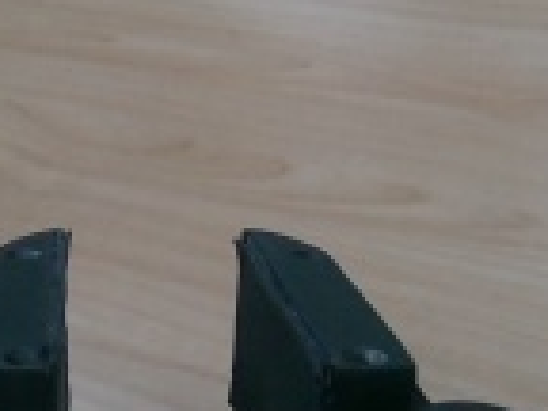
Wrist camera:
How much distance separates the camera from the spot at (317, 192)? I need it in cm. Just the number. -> 31.3
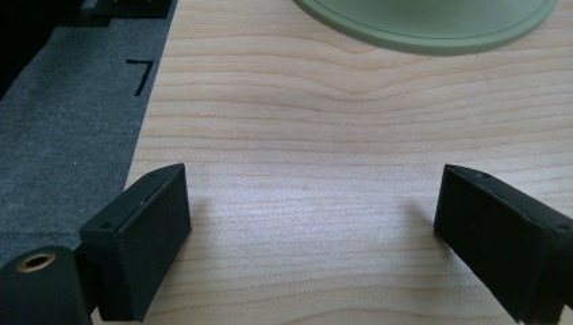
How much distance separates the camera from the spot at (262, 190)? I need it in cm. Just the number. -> 10.5
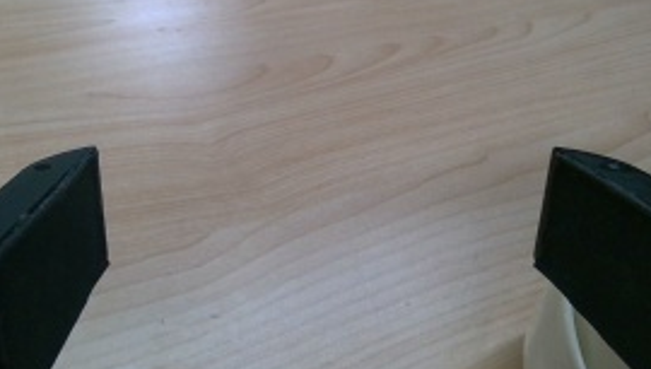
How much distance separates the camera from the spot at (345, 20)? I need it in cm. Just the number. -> 33.9
